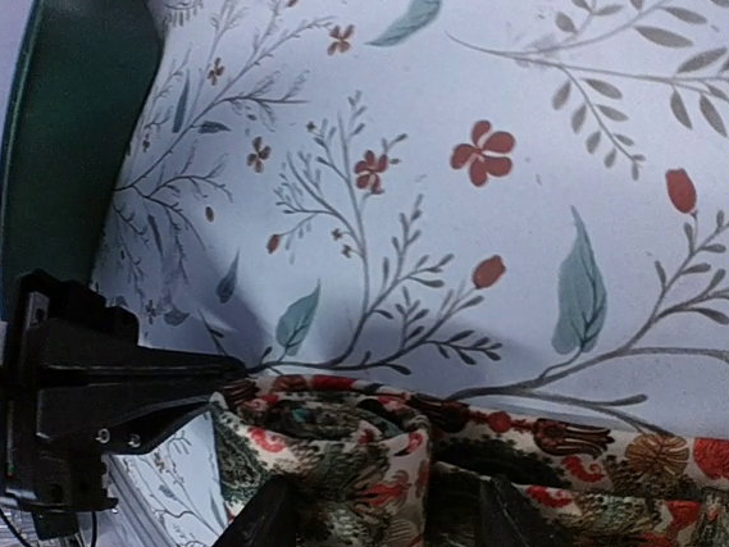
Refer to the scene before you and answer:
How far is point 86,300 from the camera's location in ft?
0.58

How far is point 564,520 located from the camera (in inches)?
3.26

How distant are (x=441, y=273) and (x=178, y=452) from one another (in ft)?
0.67

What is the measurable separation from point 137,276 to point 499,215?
234 millimetres

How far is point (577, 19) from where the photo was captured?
0.275 feet

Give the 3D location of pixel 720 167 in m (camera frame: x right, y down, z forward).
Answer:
(0.072, -0.022, 0.066)

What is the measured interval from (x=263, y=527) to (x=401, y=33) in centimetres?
13.2

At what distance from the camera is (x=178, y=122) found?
0.21 m

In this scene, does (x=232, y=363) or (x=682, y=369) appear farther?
(x=232, y=363)

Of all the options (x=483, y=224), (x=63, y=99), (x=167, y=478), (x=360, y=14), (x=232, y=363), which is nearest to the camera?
(x=483, y=224)

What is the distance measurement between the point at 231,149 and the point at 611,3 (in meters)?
0.15

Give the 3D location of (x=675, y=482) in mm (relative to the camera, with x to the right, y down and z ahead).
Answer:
(68, 46, 71)

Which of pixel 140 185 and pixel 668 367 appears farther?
pixel 140 185

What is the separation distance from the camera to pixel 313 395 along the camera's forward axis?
0.12 metres

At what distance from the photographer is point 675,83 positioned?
71 mm

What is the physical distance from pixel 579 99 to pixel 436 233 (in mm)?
50

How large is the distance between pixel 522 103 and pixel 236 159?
0.12 metres

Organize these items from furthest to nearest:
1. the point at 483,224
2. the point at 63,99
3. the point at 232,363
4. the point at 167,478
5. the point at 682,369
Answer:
the point at 167,478, the point at 63,99, the point at 232,363, the point at 483,224, the point at 682,369

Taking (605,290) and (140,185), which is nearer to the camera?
(605,290)

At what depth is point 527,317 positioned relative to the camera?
9.7cm

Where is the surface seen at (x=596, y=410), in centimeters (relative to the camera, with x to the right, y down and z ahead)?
(5.2, 3.1, 8.6)

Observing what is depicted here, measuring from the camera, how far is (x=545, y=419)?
0.309 feet

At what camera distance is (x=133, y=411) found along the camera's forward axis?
0.437 ft
